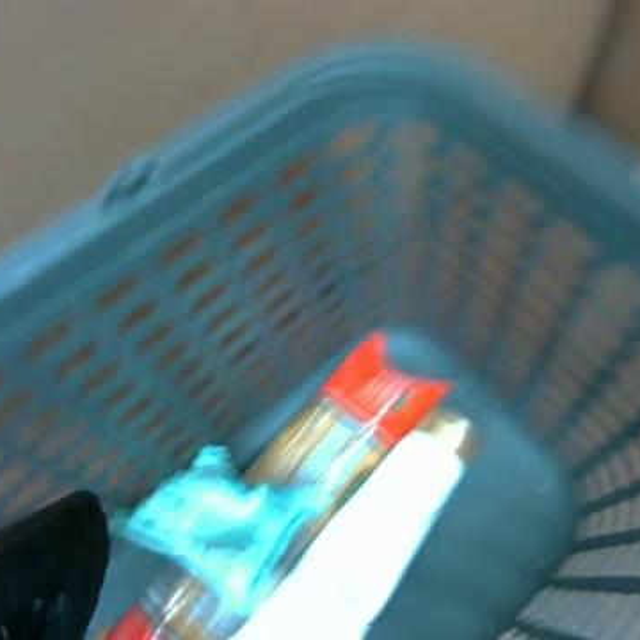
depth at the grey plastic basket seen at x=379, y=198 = 36.6 centimeters
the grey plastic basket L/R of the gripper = left
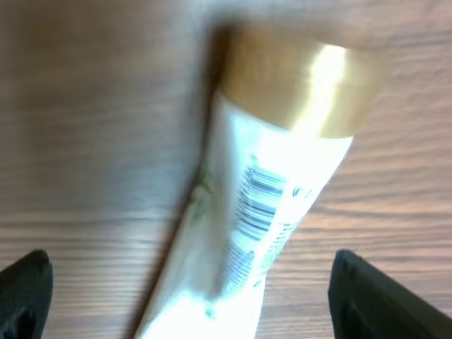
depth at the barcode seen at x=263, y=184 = 11.4 centimeters
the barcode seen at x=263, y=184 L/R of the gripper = right
